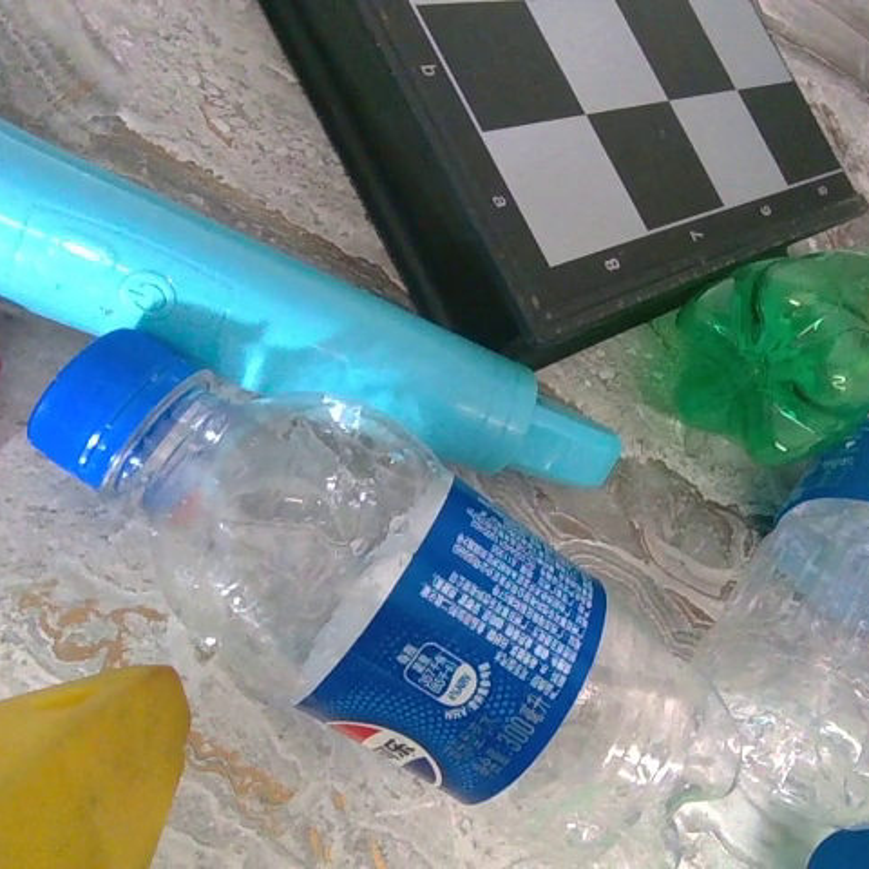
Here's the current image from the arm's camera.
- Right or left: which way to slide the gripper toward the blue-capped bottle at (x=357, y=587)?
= left
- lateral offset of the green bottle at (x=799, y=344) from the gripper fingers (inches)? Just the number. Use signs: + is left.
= -2.8
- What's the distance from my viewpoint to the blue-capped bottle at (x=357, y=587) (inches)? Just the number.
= 5.0
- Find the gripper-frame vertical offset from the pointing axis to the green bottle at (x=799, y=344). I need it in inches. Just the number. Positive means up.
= 0.4
